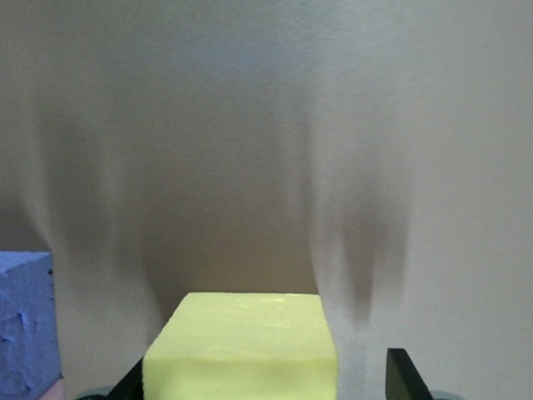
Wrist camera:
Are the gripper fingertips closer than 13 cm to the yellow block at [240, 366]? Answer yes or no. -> Yes
